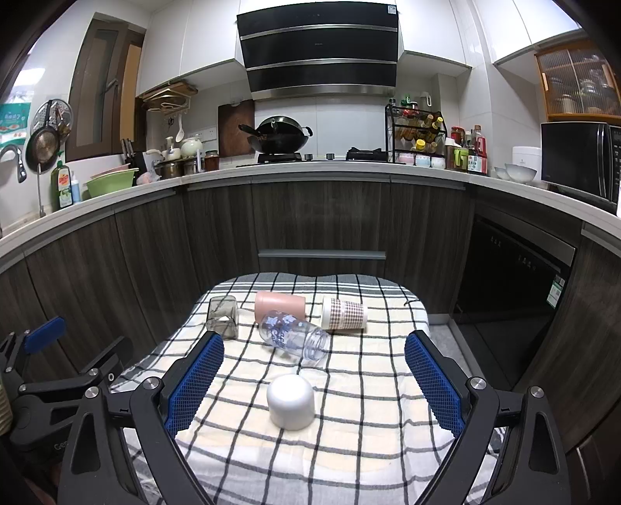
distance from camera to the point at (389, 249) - 1051 millimeters
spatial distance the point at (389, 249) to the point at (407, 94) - 1043 millimeters
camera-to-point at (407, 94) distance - 1135 millimeters
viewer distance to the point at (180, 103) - 1173 millimeters
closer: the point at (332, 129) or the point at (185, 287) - the point at (185, 287)
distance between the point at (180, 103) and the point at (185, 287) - 1266 millimeters
